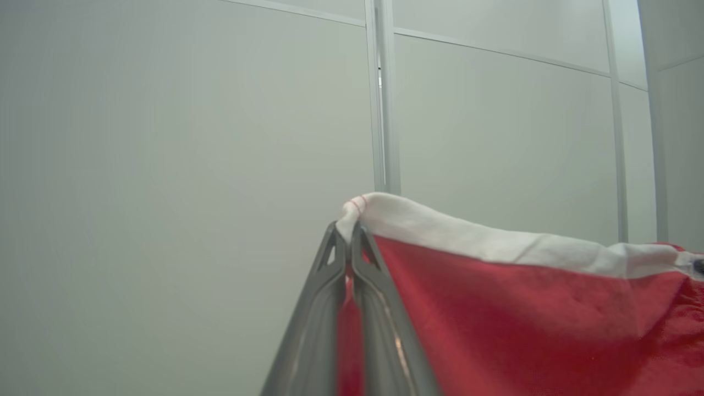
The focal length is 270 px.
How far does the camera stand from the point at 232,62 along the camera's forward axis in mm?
585

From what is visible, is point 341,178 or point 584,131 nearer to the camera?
point 341,178

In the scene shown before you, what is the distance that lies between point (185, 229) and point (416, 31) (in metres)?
0.796

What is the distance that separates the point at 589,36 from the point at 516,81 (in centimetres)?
54.2

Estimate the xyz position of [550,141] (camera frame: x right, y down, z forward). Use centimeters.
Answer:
(70.5, -24.6, 94.1)

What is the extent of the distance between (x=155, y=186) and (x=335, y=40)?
54.3 centimetres

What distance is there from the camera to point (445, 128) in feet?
2.589

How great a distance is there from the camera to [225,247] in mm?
581

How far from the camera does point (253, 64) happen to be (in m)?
0.602

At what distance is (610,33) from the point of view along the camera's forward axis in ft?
3.327

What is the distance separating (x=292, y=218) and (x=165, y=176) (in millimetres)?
274

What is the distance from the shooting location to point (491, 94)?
0.852m

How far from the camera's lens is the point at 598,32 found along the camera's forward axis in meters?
1.082

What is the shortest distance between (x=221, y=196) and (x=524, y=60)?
3.462 ft

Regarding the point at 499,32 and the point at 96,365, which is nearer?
the point at 96,365

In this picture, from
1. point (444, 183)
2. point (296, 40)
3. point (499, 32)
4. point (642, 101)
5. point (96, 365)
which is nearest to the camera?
point (96, 365)

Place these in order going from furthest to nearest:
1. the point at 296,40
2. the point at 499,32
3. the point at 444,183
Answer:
1. the point at 499,32
2. the point at 444,183
3. the point at 296,40

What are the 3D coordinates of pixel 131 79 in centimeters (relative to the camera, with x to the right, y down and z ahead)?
(-43.6, -25.8, 50.9)

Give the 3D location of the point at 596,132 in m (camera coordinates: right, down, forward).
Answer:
(0.972, -0.310, 1.037)

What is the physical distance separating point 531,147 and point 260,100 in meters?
0.873

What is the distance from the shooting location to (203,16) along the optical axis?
0.556m

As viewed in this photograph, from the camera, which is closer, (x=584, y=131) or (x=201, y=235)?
(x=201, y=235)

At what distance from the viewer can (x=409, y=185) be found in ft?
2.452
